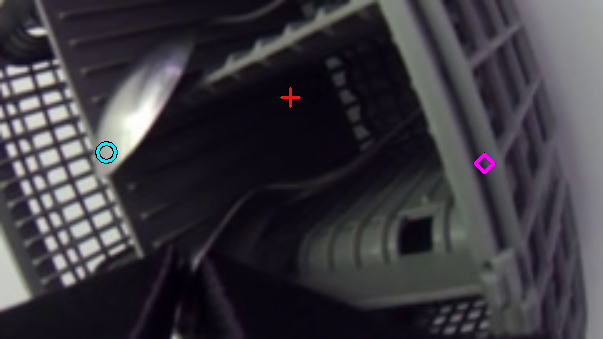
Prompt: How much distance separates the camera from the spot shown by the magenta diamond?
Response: Around 8.0 cm

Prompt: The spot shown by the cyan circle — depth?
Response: Around 10.5 cm

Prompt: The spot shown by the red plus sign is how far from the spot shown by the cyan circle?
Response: Around 7.7 cm

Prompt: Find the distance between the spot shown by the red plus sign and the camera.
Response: Around 16.8 cm

